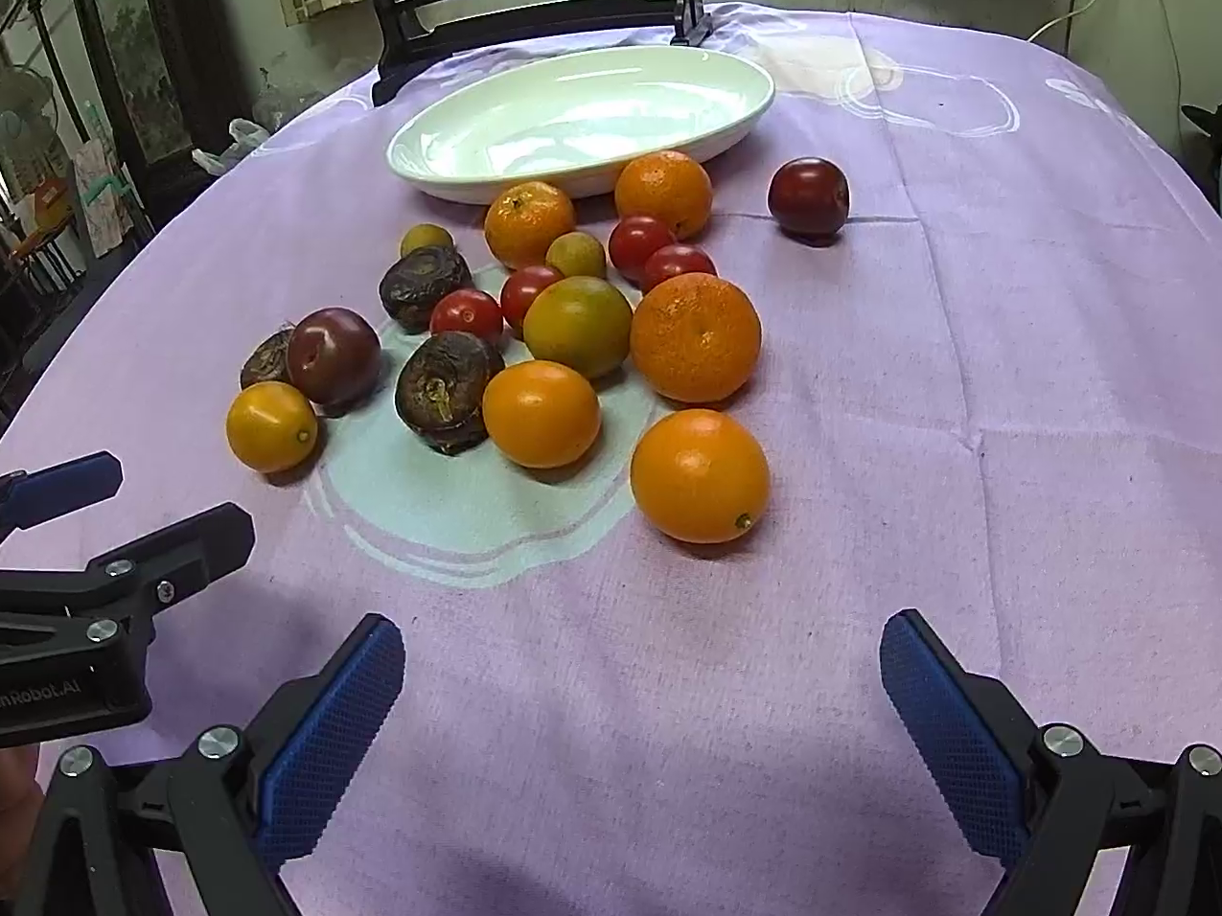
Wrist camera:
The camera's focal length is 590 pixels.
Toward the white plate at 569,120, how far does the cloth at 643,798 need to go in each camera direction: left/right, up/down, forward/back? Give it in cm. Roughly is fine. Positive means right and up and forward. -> [-5, 32, 25]
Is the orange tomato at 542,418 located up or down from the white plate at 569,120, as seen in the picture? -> down
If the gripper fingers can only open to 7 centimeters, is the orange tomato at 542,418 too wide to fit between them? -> No
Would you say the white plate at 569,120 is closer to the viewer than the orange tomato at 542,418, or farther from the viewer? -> farther
